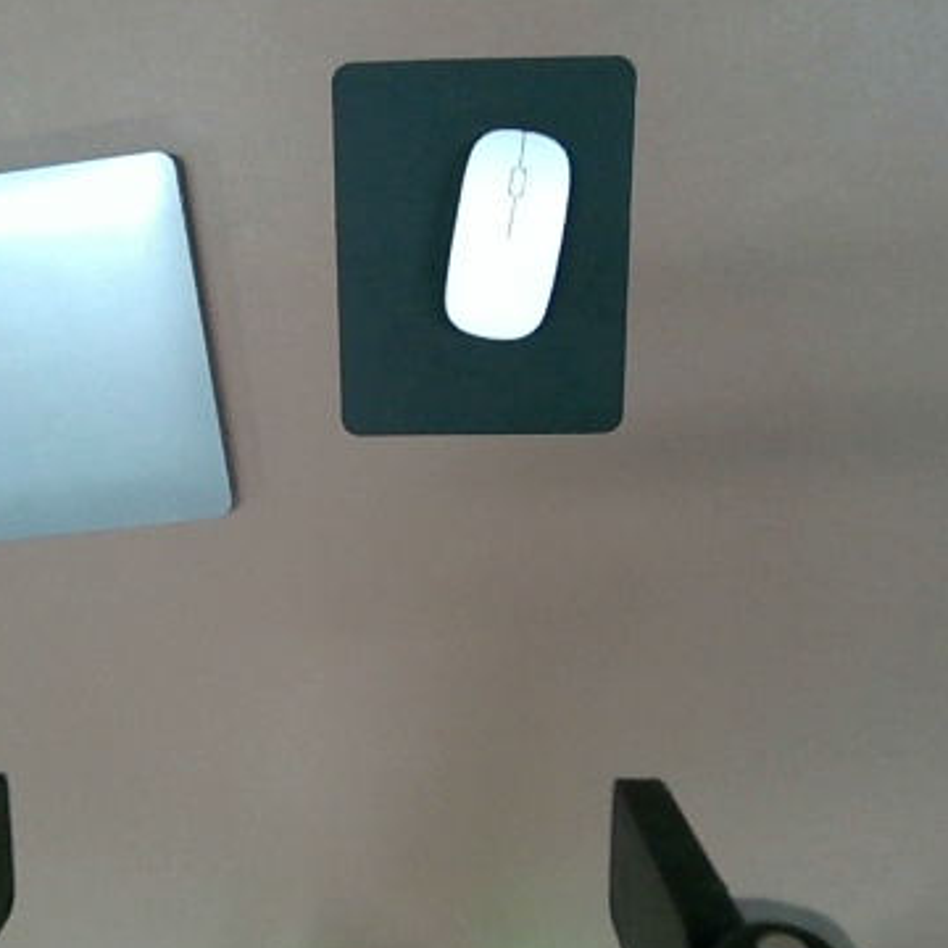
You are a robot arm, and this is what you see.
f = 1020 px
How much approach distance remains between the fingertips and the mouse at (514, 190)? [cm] 39.5 cm
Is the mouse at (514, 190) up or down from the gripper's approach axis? Up
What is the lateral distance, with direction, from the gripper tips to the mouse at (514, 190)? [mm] Right 84 mm
